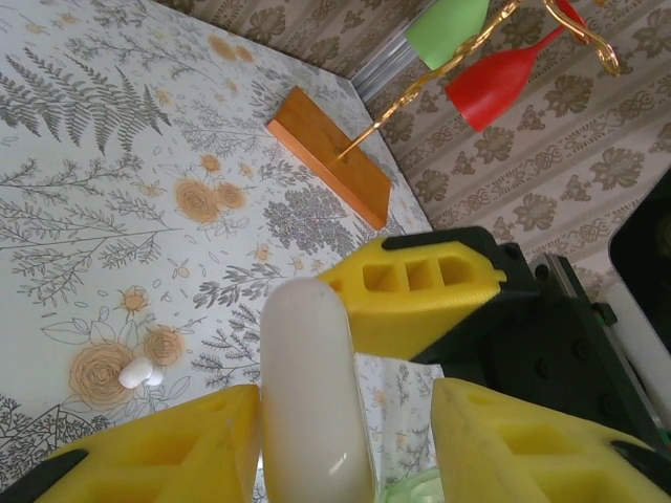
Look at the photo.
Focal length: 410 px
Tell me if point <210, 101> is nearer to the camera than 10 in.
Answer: No
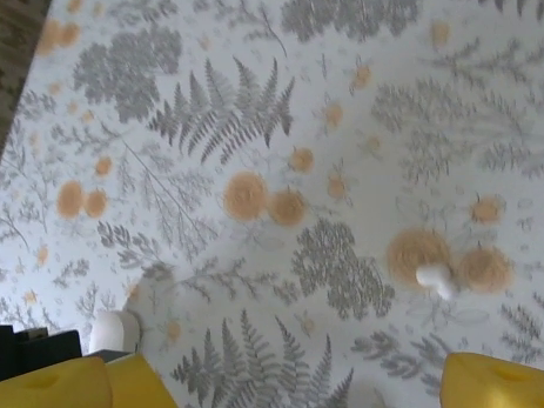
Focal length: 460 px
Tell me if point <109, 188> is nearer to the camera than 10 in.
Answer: No
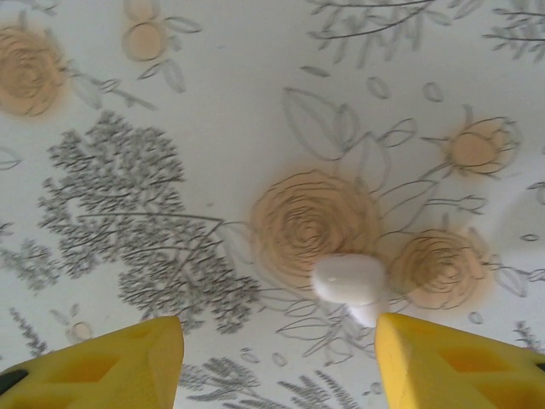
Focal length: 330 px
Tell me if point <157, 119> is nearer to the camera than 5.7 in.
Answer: Yes
